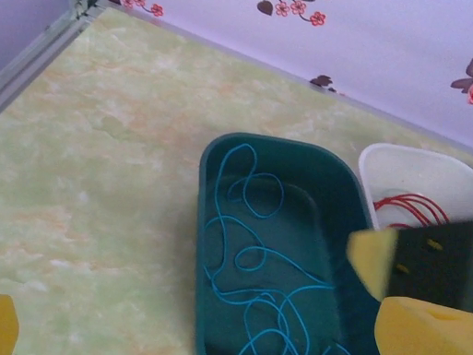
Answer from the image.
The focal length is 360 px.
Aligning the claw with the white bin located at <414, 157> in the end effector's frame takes 25.0cm right and 10.7cm down.
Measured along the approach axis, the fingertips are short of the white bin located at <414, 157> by 31.1cm.
